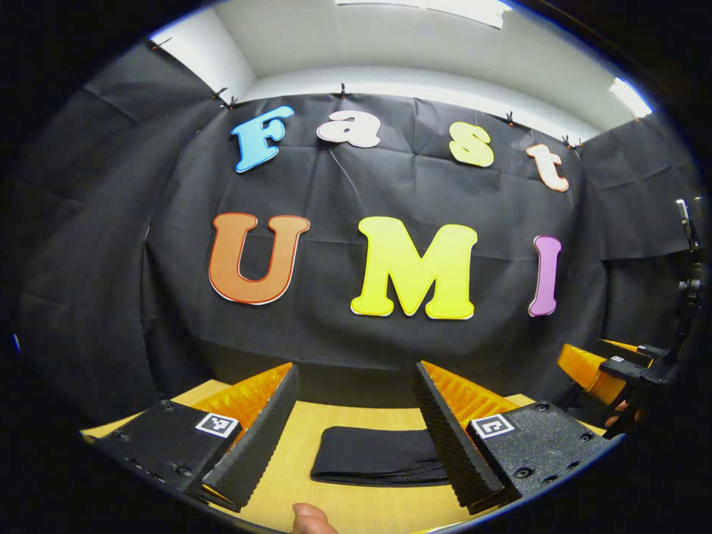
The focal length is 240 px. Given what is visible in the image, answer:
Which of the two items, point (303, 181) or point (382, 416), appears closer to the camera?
point (382, 416)

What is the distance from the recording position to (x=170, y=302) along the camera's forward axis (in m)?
0.65

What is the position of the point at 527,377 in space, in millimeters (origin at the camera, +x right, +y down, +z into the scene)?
(632, 463, 617)

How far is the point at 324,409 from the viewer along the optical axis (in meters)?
0.62

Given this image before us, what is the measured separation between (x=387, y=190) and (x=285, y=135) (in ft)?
1.63

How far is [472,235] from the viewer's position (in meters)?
0.69

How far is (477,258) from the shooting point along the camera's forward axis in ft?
2.23

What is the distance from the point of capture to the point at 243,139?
0.77 m

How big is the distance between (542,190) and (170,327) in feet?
5.12

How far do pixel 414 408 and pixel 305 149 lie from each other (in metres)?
1.11

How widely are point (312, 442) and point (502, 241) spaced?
888 millimetres

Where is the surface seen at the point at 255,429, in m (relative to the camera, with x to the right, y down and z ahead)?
(-0.041, 0.073, 0.067)

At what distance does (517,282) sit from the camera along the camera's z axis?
65.5 cm

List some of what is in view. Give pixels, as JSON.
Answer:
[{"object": "light ceiling", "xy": [410, 37]}]

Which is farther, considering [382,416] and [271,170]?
[271,170]

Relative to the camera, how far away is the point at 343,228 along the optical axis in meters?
0.71

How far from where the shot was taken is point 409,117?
78.9 centimetres
